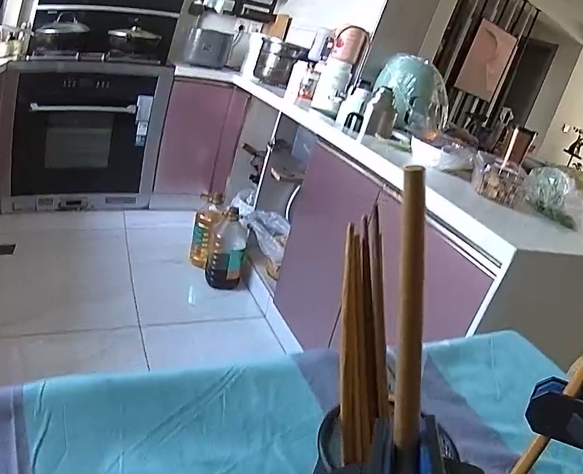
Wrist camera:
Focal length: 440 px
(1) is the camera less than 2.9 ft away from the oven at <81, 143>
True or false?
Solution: False.
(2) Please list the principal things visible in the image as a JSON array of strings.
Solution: ["oven", "cooking pots", "cabinets", "countertop", "bottles", "plastic bags", "tiled floor", "blue cloth", "thin sticks in a holder", "wooden stick"]
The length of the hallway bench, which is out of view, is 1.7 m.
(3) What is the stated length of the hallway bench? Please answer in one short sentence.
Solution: The stated length of the hallway bench is 1.7 m.
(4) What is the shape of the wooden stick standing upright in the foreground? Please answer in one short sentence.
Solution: It is long, straight and cylindrical.
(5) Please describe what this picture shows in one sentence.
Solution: The picture shows a kitchen with pinkish-purple cabinets and a pale tiled floor, viewed across a surface covered with a blue cloth on which a holder of thin sticks stands.
